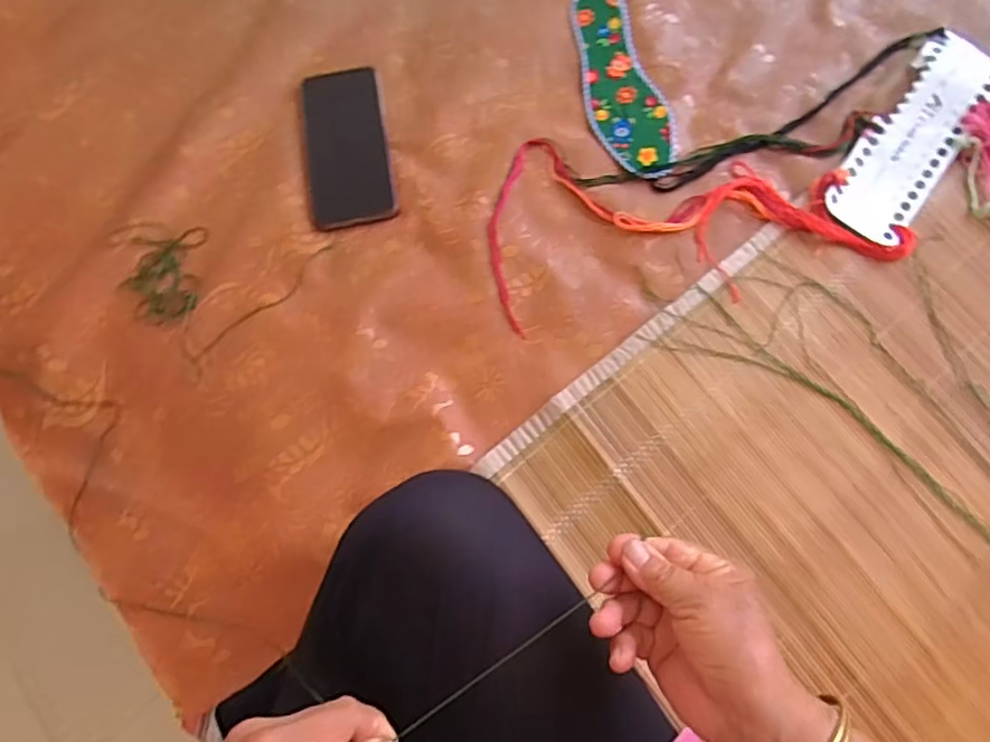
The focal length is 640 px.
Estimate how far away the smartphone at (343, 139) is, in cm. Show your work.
Edges: (329, 72), (355, 226)
True span across the line of sight: about 14.6 cm
Apparent span = sqrt((355 - 329)^2 + (226 - 72)^2) = 156 px
Distance = focal length * true span / apparent span = 640 * 14.6 / 156 = 59.9 cm
